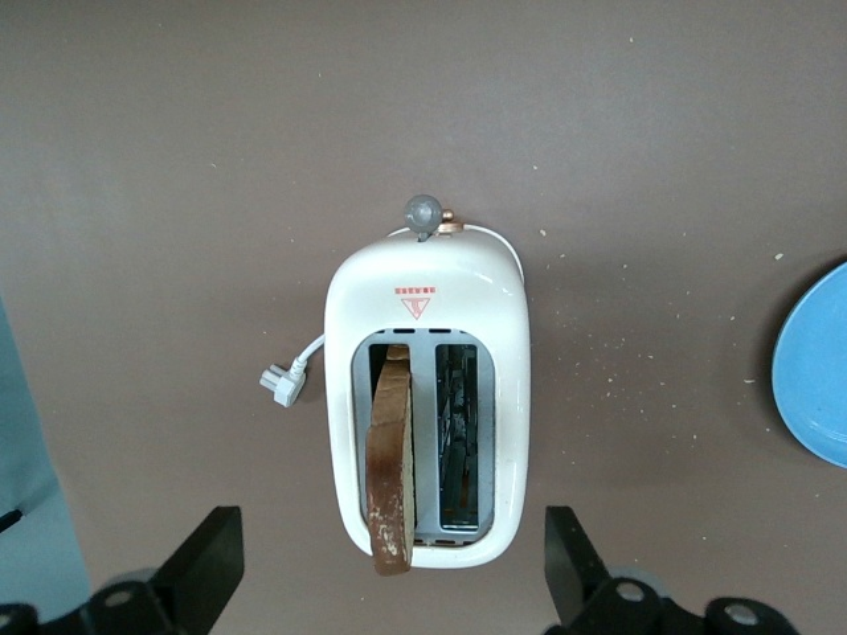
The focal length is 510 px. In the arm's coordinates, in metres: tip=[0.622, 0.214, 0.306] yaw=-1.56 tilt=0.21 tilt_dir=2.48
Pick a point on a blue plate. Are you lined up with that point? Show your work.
Blue plate: pixel (810, 356)
Where the gripper would land: (446, 357)
Gap right in the picture ≈ 0.297 m
Gap up in the picture ≈ -0.040 m
Picture right, in the arm's axes = (cos(yaw), sin(yaw)) = (cos(-1.56), sin(-1.56)) = (0.011, -1.000)
Picture up, in the arm's axes = (-sin(yaw), cos(yaw)) = (1.000, 0.011)
Move = gap right * picture right + gap up * picture up = 0.297 * (0.011, -1.000) + (-0.040) * (1.000, 0.011) = (-0.037, -0.297) m
New position = tip + move = (0.622, 0.214) + (-0.037, -0.297) = (0.585, -0.083) m
Distance to move = sqrt((-0.037)^2 + (-0.297)^2) = 0.299 m
Lined up (within 0.02 m)? 0.299 >= 0.02, so no
